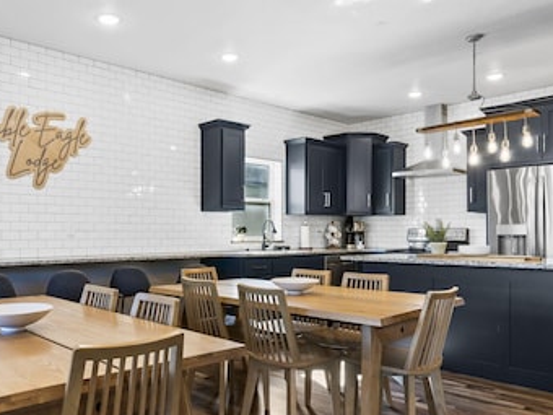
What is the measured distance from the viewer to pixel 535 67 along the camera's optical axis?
584cm

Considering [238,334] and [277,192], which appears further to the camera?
[277,192]

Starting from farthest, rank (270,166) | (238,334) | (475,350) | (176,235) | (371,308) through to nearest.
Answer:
(270,166) → (176,235) → (475,350) → (238,334) → (371,308)

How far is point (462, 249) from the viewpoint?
5.70m

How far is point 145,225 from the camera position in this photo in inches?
215

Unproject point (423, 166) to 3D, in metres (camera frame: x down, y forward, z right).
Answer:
(-0.48, 6.76, 1.73)

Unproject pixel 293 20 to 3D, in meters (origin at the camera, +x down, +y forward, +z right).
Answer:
(-1.45, 4.31, 0.12)

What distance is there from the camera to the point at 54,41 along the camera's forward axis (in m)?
4.56

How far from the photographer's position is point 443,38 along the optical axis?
483 centimetres

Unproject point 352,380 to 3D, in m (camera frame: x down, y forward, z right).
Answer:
(0.93, 2.93, 0.40)

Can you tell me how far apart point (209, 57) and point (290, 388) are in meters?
3.38

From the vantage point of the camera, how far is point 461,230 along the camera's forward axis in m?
7.23

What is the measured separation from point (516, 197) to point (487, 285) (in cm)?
207

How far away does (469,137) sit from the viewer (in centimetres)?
707

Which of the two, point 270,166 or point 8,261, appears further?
point 270,166

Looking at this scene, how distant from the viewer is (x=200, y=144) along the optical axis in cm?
611

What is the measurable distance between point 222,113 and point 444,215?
3.31 m

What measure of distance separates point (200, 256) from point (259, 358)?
8.08 ft

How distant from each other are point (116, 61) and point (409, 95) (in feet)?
11.6

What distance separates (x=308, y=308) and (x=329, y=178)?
4.64 metres

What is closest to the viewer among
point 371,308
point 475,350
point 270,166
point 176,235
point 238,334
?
point 371,308

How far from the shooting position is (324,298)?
11.0ft

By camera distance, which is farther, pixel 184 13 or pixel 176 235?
pixel 176 235
